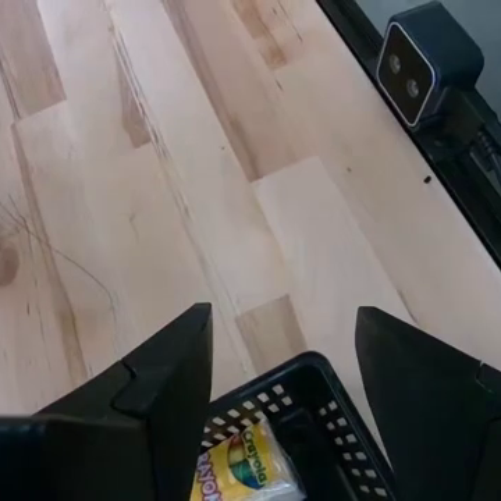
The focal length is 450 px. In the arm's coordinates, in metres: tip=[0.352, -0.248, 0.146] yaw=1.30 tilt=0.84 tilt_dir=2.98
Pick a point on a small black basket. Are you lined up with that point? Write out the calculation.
Small black basket: pixel (302, 383)
Spot straight below the gripper: (295, 404)
Offset right in the picture ≈ 0.003 m
Offset up in the picture ≈ 0.006 m
Picture right, in the arm's axes = (cos(yaw), sin(yaw)) = (cos(1.30), sin(1.30)) = (0.267, 0.964)
Picture up, in the arm's axes = (-sin(yaw), cos(yaw)) = (-0.964, 0.267)
Move = offset right · picture right + offset up · picture up = 0.003 · (0.267, 0.964) + 0.006 · (-0.964, 0.267) = (-0.005, 0.004) m
New position = tip + move = (0.352, -0.248) + (-0.005, 0.004) = (0.347, -0.244) m
Length of the move = √((-0.005)² + 0.004²) = 0.006 m
Lined up (within 0.02 m)? 0.006 < 0.02, so yes
